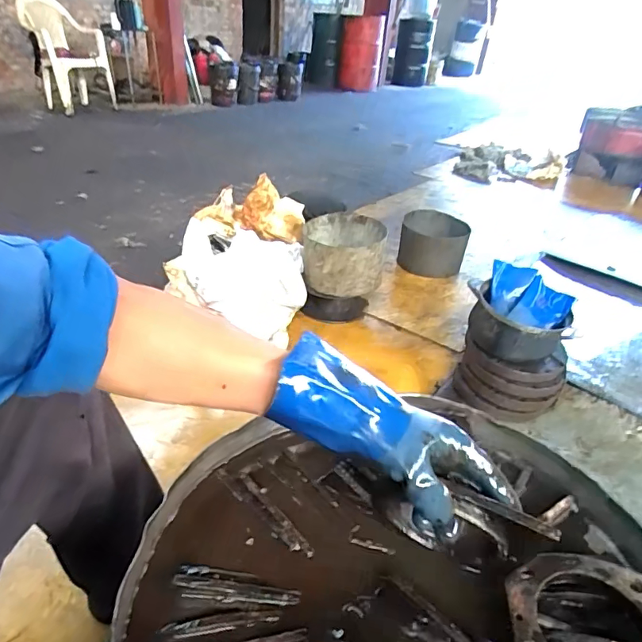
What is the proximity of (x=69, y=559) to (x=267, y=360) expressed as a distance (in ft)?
1.863

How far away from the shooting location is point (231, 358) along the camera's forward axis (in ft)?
1.283

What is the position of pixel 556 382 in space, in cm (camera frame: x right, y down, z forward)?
(59.8, 16.0, 120.5)

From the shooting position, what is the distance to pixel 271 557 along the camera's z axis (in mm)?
526

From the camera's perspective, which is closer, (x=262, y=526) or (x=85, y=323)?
(x=85, y=323)

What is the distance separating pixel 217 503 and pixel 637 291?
196.9 cm

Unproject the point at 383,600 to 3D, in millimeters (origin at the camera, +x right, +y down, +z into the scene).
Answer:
(68, 306, 495)

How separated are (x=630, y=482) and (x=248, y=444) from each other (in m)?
0.957

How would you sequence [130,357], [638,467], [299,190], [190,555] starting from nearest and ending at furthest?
[130,357] < [190,555] < [638,467] < [299,190]

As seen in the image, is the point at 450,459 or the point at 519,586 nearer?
the point at 450,459

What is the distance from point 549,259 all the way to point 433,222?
1.879ft

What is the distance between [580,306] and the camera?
6.047 feet

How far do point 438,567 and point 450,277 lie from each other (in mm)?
1585

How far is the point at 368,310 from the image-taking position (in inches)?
69.53

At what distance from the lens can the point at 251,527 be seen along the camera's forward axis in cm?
55.6

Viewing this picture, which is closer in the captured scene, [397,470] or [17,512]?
[397,470]

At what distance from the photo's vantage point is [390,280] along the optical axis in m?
2.006

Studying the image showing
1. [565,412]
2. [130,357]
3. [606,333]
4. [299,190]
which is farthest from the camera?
[299,190]

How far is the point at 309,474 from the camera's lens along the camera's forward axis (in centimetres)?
63.3

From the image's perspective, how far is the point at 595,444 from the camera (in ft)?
3.819

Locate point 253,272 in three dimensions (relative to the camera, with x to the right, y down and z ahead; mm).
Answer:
(-228, -159, 1571)

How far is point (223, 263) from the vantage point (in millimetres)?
1580

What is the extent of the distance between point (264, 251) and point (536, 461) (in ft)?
3.779
